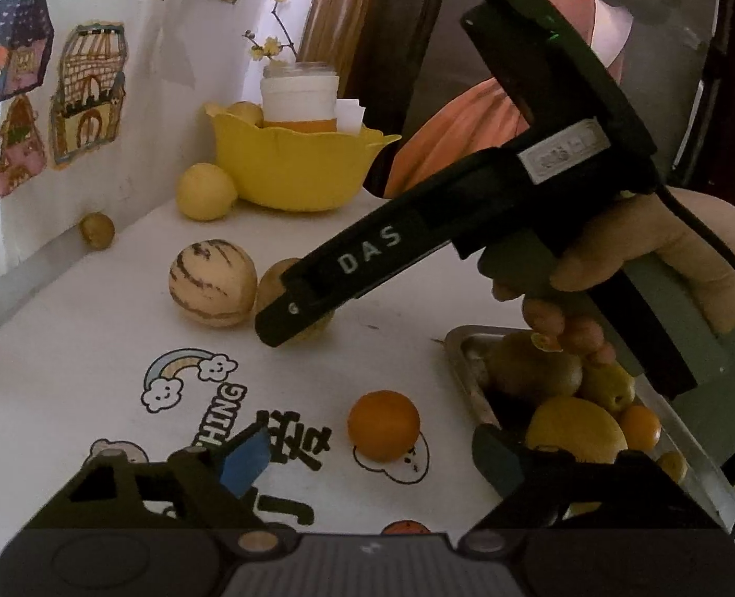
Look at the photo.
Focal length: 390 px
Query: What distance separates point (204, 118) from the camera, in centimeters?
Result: 38.5 cm.
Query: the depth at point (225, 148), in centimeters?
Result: 35.4 cm.
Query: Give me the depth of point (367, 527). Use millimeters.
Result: 140 mm.
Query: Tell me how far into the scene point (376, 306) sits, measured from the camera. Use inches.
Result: 11.4 in.
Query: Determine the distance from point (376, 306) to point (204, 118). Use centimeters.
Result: 30.7 cm.
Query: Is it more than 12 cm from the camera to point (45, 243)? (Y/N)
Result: Y.
